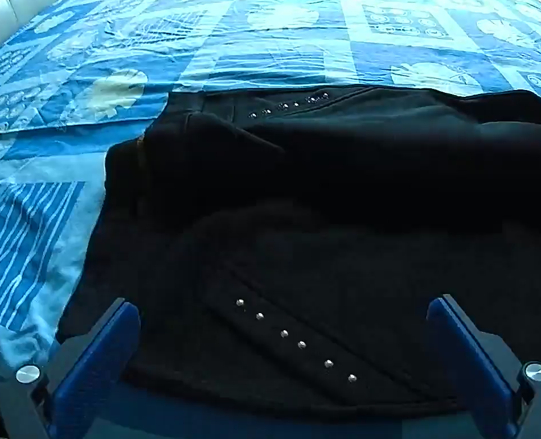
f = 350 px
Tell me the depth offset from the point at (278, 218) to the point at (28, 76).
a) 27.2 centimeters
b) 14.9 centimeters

a) 27.2 centimeters

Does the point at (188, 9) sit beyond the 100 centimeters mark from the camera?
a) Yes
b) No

b) No

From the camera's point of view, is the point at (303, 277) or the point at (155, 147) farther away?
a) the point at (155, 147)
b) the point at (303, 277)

a) the point at (155, 147)

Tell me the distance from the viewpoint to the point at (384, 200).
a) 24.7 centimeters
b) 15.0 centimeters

a) 24.7 centimeters

